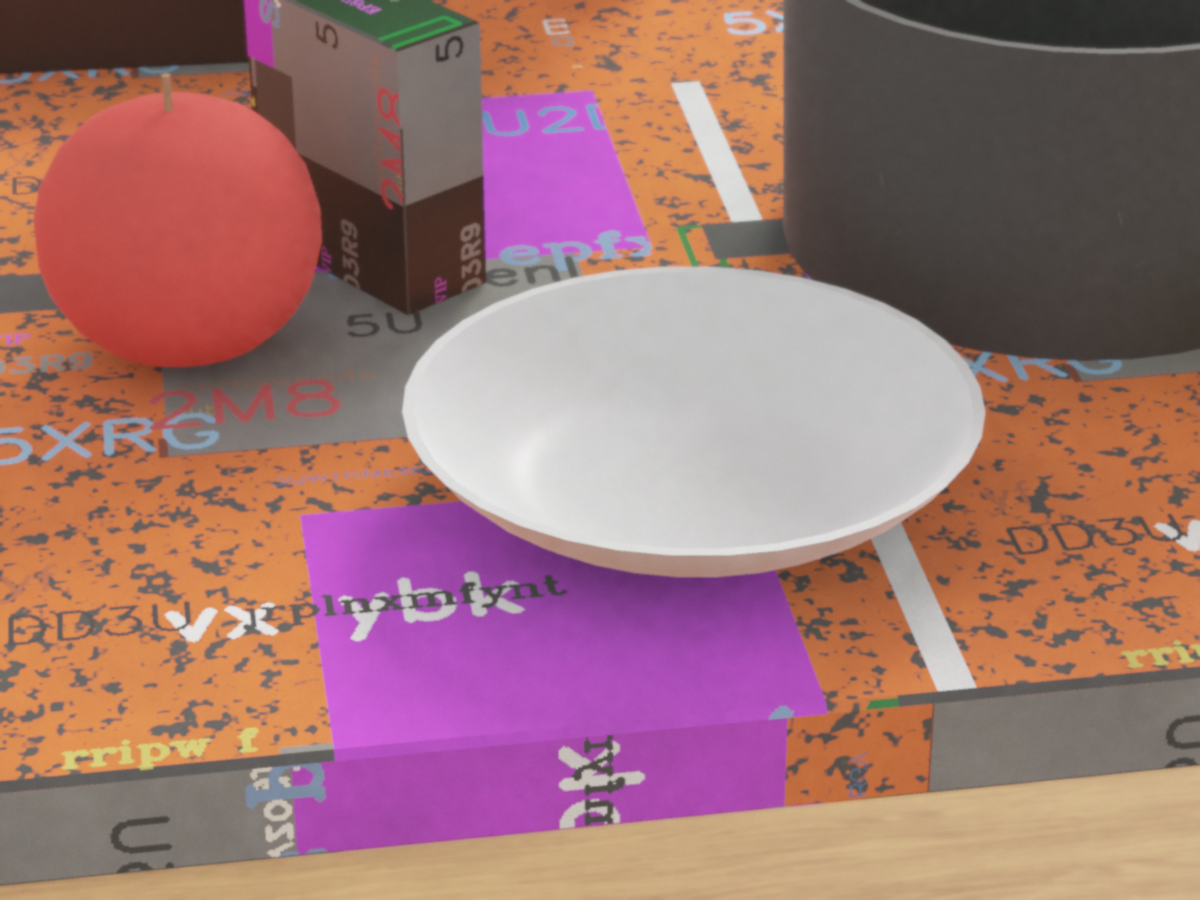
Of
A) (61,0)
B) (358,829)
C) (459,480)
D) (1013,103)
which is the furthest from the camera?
(61,0)

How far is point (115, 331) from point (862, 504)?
8.28 inches

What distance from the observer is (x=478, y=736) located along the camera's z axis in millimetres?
726

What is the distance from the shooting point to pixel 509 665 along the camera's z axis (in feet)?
2.463

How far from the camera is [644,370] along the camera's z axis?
2.817 feet

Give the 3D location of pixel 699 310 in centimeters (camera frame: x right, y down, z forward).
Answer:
(2.8, -3.9, 86.6)

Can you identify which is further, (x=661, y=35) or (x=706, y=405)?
(x=661, y=35)

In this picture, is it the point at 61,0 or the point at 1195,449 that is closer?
the point at 1195,449

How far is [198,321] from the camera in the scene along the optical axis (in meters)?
0.844

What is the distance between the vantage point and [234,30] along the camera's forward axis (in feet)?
3.459

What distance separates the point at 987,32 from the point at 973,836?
3.270 ft

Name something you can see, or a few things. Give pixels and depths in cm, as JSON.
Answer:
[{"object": "box", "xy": [381, 137], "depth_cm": 88.1}]

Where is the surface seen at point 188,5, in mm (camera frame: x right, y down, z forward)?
(-139, -150, 1048)

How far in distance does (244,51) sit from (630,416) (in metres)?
0.279

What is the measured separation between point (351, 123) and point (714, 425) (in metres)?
0.143

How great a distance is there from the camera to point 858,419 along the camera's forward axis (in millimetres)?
836

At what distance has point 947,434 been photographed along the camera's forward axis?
0.805 meters

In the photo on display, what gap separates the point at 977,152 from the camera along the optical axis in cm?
85.4
